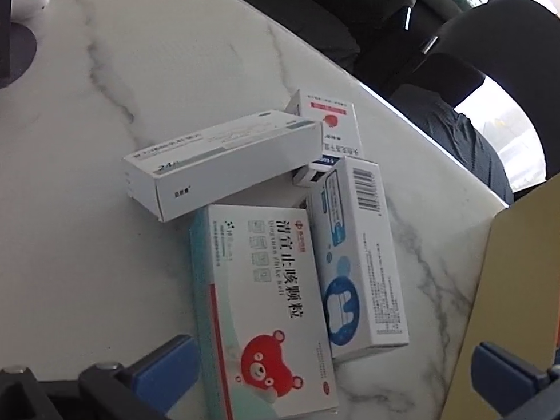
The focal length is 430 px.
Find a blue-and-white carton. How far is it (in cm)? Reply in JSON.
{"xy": [361, 255], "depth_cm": 25.8}
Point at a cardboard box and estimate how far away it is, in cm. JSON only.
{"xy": [510, 301], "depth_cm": 35.1}
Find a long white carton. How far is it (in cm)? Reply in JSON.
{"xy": [224, 163], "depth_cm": 26.3}
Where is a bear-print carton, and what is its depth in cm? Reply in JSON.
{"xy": [264, 312], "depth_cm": 25.7}
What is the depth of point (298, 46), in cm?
42.7
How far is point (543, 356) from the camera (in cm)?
27.2
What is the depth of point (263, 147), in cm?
28.1
